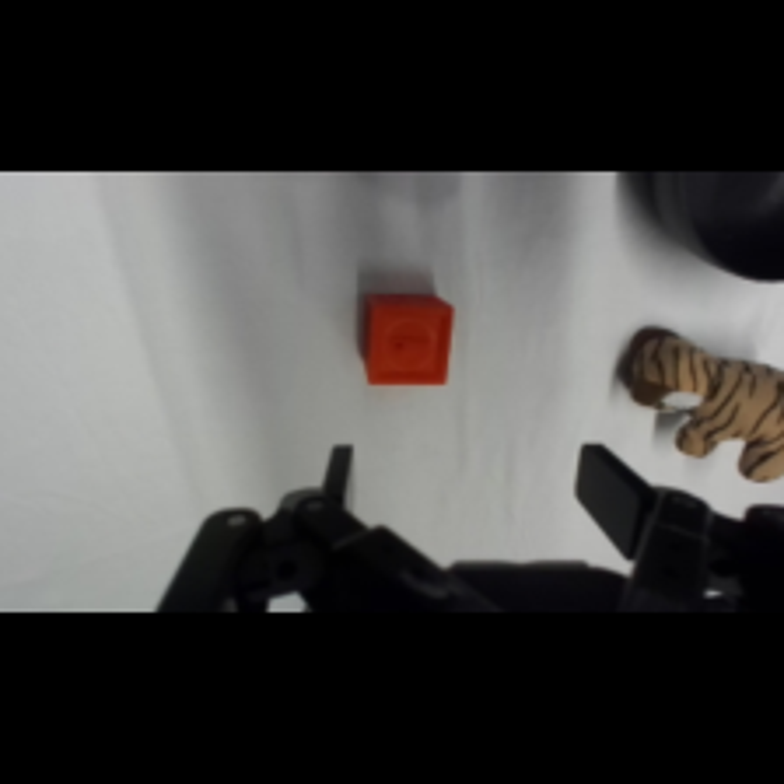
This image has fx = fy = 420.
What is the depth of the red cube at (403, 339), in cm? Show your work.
Actual size ≈ 5.9 cm
Edges: (362, 339), (449, 339)
Apparent size = 449 - 362 = 87 px
Distance from the camera = focal length * actual size / apparent size = 420 * 5.9 / 87 = 28.5 cm
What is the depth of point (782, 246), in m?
0.308
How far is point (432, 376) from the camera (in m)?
0.295
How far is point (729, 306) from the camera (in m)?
0.352
